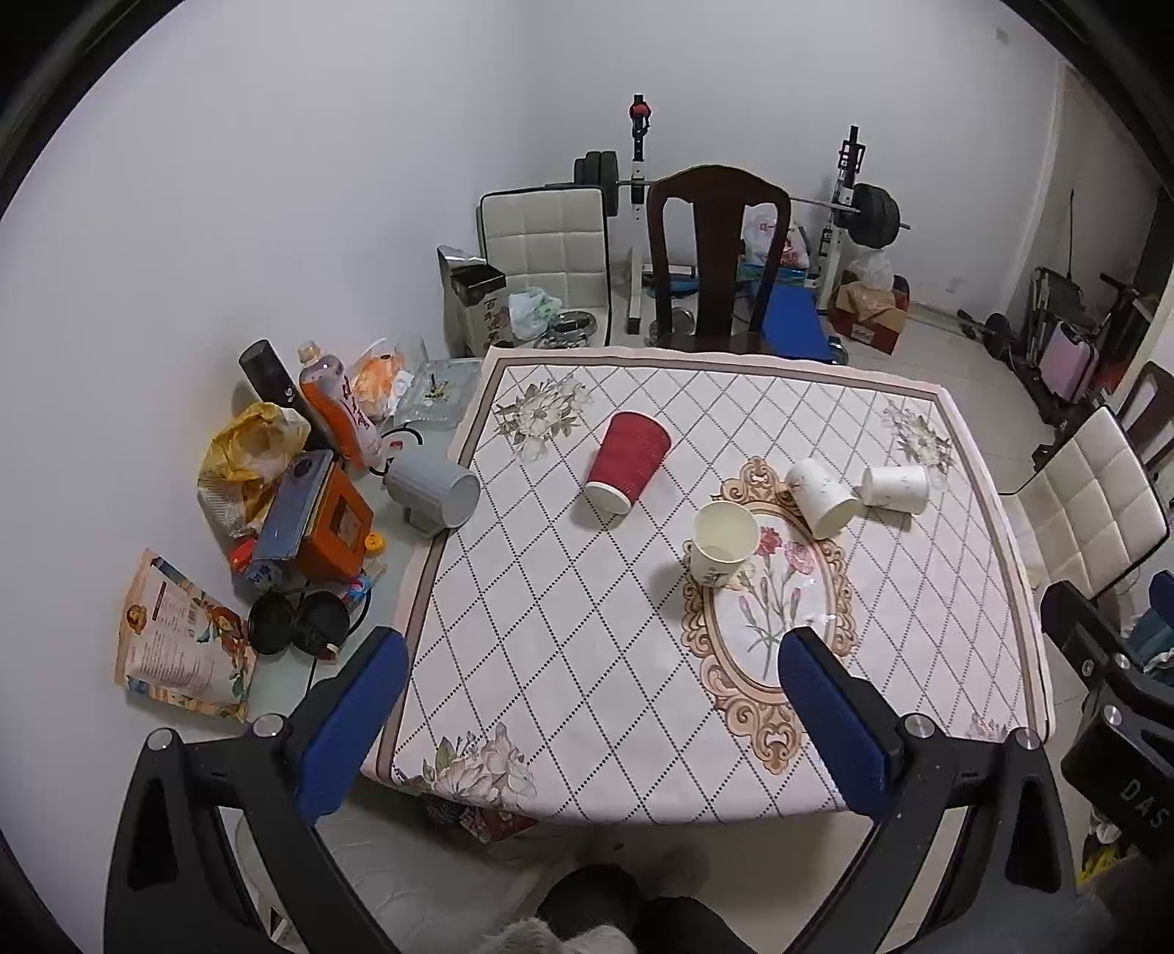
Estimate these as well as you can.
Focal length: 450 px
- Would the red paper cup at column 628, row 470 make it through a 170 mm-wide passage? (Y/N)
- Y
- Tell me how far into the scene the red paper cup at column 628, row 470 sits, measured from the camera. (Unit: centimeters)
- 52.0 cm from the camera.
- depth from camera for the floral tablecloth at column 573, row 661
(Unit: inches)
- Somewhere near 17.8 in.
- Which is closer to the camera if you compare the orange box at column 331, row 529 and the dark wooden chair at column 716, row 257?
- I'd say the orange box.
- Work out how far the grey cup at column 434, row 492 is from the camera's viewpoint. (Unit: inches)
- The camera is 19.8 in from the grey cup at column 434, row 492.
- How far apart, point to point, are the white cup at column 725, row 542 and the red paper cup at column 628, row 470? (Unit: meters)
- Around 0.144 m, point to point.
